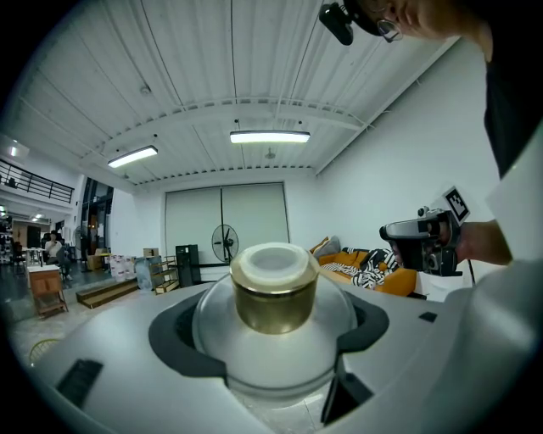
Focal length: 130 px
(1) The surface at <246, 243> is how far from the surface at <309, 216>?
Solution: 184 centimeters
(2) What's the camera's distance to the surface at <187, 246>?
Solution: 253 centimeters
(3) i need the depth for the surface at <362, 251>
Solution: 210 centimeters
(4) Range to the surface at <246, 243>?
Solution: 331 centimeters
(5) What's the camera's distance to the surface at <300, 200>?
Solution: 347 centimeters
(6) quick q: the surface at <309, 216> farther from cam than the surface at <187, 253>?
Solution: Yes
